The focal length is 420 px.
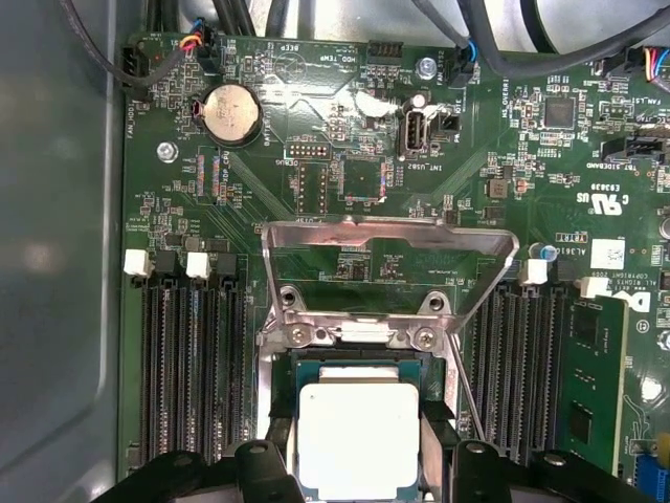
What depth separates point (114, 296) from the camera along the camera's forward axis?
153 mm

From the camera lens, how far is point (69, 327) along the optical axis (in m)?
0.131

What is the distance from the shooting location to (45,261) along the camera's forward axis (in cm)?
11.8

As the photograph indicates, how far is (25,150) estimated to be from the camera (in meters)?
0.109

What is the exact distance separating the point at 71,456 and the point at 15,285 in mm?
63

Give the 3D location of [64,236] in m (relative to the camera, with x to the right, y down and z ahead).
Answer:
(-0.084, -0.006, 0.127)

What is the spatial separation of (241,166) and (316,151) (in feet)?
0.095

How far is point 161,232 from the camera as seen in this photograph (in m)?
0.156

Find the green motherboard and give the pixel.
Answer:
(315,94)

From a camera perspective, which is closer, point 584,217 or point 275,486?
point 275,486

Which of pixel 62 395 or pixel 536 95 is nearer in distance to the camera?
pixel 62 395

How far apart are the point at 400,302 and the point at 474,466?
2.80 inches

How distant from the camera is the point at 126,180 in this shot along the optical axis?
155mm

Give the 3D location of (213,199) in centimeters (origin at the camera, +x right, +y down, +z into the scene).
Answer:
(-4.6, -2.2, 15.6)

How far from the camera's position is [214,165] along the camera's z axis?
15.6 centimetres

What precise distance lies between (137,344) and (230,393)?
4.0 cm

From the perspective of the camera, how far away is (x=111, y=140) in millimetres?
150

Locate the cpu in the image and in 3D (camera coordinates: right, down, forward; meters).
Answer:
(358, 430), at (0.008, 0.061, 0.144)
